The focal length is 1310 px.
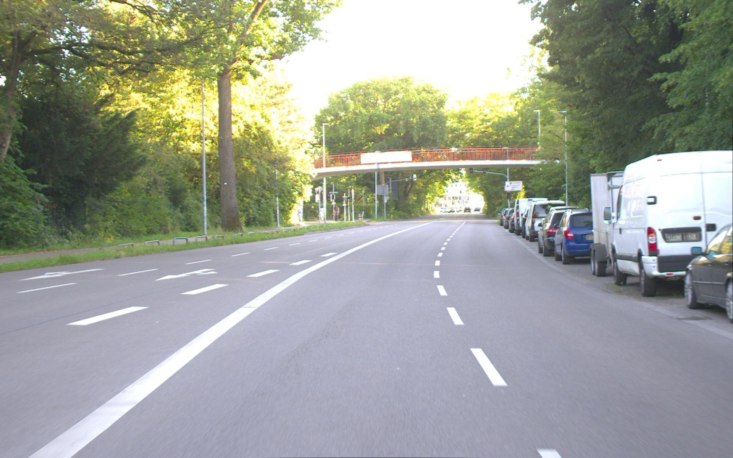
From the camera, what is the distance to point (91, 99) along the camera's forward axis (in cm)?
4877

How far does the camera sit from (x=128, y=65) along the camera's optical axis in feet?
145

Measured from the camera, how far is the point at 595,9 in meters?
39.0

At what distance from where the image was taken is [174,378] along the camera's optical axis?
1166 cm

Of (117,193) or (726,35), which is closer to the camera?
(726,35)

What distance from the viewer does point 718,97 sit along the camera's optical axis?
28300 mm

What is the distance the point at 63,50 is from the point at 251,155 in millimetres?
35697

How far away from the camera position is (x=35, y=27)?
41.0 meters

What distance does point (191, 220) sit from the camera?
7076 cm

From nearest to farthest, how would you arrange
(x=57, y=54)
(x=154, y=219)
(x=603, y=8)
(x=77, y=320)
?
(x=77, y=320), (x=603, y=8), (x=57, y=54), (x=154, y=219)

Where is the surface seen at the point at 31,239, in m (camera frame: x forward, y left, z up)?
(43.04, 10.95, -0.51)

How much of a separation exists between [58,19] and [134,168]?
37.3 ft

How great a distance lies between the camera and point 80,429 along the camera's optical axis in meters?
8.99

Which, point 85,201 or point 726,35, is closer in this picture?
point 726,35

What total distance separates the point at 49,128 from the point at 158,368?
1508 inches

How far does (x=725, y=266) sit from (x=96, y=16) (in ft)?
85.7

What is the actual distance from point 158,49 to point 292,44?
24469 mm

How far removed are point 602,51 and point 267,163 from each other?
4119 cm

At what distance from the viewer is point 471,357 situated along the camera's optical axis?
13.5 metres

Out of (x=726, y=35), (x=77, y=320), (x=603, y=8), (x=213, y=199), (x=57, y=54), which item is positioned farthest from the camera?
(x=213, y=199)

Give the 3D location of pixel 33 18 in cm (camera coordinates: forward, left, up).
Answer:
(4004, 1013, 626)

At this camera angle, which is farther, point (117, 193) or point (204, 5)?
point (117, 193)

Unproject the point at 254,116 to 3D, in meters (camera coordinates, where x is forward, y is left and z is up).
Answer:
(78.09, 6.52, 6.38)
